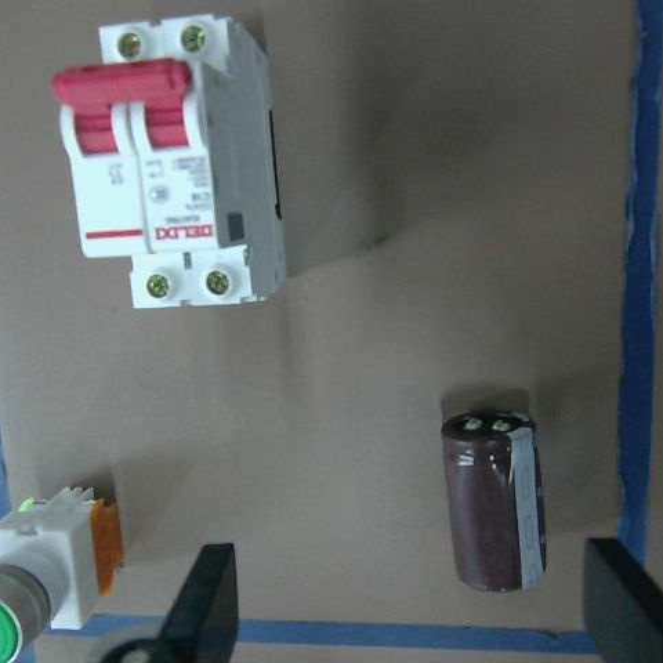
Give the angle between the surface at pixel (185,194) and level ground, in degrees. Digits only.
1

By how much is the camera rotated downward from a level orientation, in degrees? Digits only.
76

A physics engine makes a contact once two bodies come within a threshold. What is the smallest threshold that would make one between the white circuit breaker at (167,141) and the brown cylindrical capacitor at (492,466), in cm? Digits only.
6.9

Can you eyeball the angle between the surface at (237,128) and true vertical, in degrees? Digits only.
1

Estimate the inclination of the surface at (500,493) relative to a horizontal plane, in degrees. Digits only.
5

